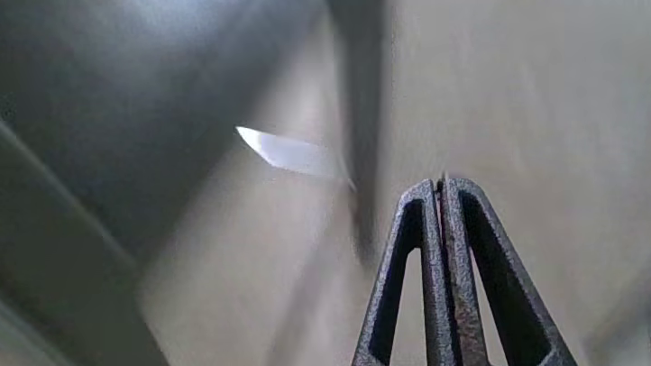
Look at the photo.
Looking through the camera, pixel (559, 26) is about 123.6 centimeters away.
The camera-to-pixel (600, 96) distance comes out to 109.2 centimeters.
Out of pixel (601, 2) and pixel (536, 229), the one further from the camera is pixel (601, 2).
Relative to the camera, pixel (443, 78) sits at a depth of 113.1 centimeters.
